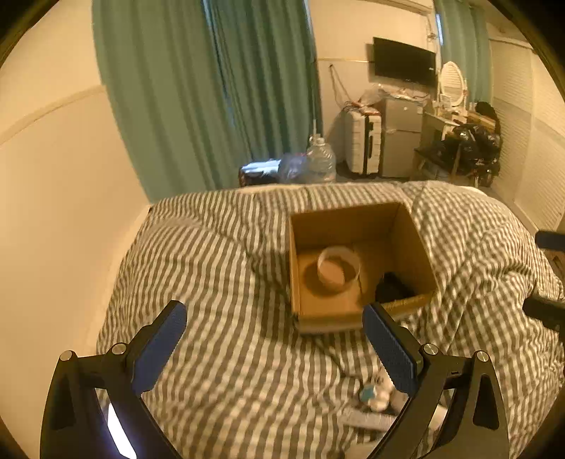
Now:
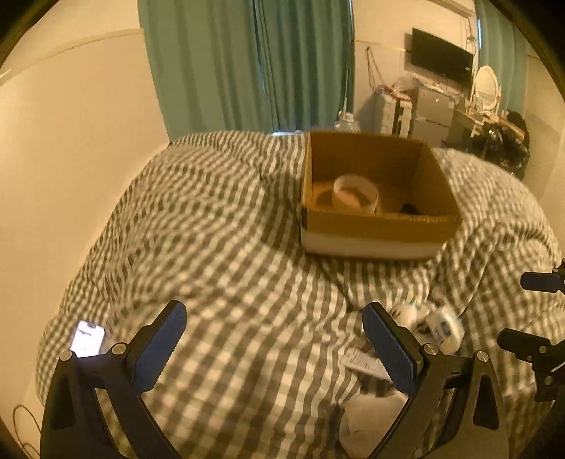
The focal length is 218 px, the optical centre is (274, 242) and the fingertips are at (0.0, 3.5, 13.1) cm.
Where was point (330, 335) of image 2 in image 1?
[329, 406]
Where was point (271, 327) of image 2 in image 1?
[283, 413]
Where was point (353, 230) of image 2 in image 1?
[339, 322]
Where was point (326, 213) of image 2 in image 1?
[314, 318]
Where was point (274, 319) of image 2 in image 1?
[284, 405]
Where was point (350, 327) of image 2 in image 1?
[344, 393]
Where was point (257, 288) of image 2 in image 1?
[266, 384]
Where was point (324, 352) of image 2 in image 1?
[326, 419]
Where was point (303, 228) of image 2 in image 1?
[296, 322]
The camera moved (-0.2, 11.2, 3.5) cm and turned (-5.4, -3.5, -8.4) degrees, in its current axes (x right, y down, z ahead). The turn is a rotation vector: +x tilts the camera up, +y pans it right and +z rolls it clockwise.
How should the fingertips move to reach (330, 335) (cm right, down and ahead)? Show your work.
Match in image 1: (329, 406)
Lens distortion: too large to triangulate
Depth ≈ 20.3 cm
Right of the camera ≈ 5.8 cm
Down from the camera ≈ 9.6 cm
From the fingertips = (right, down, depth) - fingertips = (5.8, 9.6, 20.3) - (0.0, 3.5, 13.1) = (5.8, 6.1, 7.2) cm
Between the fingers? no
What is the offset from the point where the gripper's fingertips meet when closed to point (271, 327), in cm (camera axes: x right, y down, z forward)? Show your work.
Match in image 1: (283, 413)
Lens distortion: too large to triangulate
Depth ≈ 19.2 cm
Right of the camera ≈ -0.3 cm
Down from the camera ≈ 8.0 cm
From the fingertips = (right, down, depth) - fingertips = (-0.3, 8.0, 19.2) - (0.0, 3.5, 13.1) = (-0.3, 4.5, 6.1) cm
Between the fingers? no
